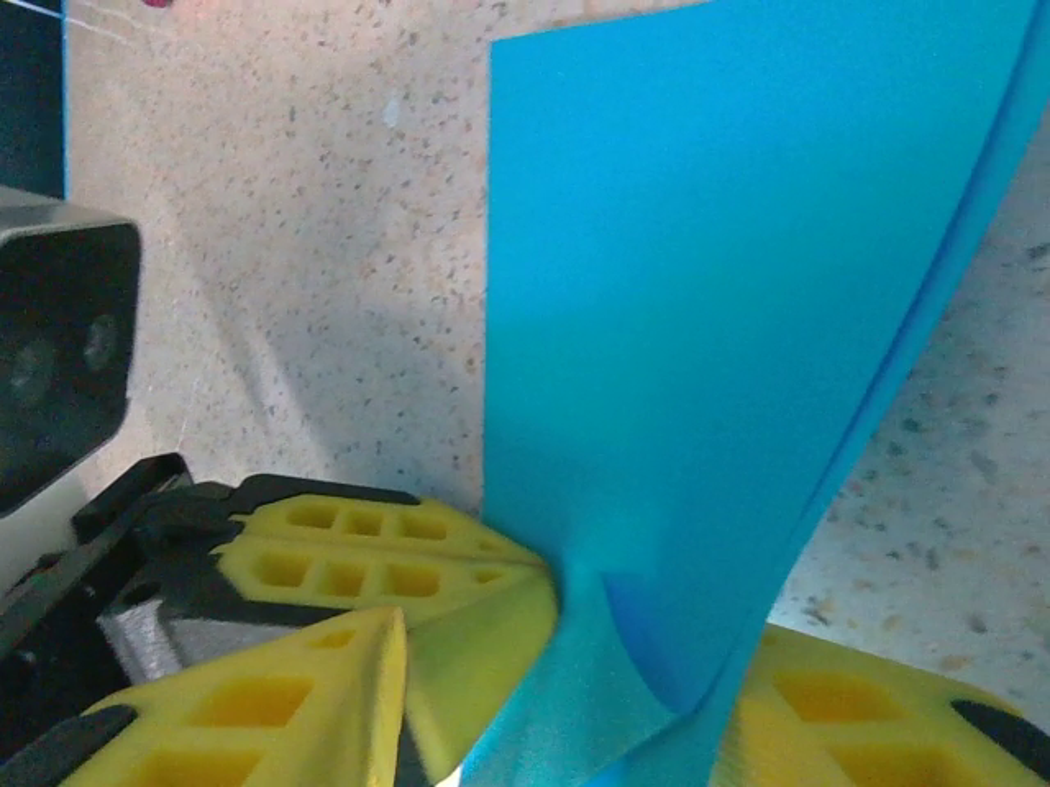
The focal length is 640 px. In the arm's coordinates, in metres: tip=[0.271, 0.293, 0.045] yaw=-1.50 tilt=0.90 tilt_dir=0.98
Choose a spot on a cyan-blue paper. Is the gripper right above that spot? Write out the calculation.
Cyan-blue paper: pixel (745, 192)
Spot straight below the gripper: (656, 597)
Gap right in the picture ≈ 0.020 m
Gap up in the picture ≈ 0.067 m
Picture right, in the arm's axes = (cos(yaw), sin(yaw)) = (cos(-1.50), sin(-1.50)) = (0.071, -0.997)
Picture up, in the arm's axes = (-sin(yaw), cos(yaw)) = (0.997, 0.071)
Move = gap right × picture right + gap up × picture up = 0.020 × (0.071, -0.997) + 0.067 × (0.997, 0.071) = (0.068, -0.015) m
Target = tip + move = (0.271, 0.293) + (0.068, -0.015) = (0.339, 0.278) m
Distance to move = √(0.068² + (-0.015)²) = 0.070 m
Lined up (within 0.02 m)? 0.070 ≥ 0.02, so no
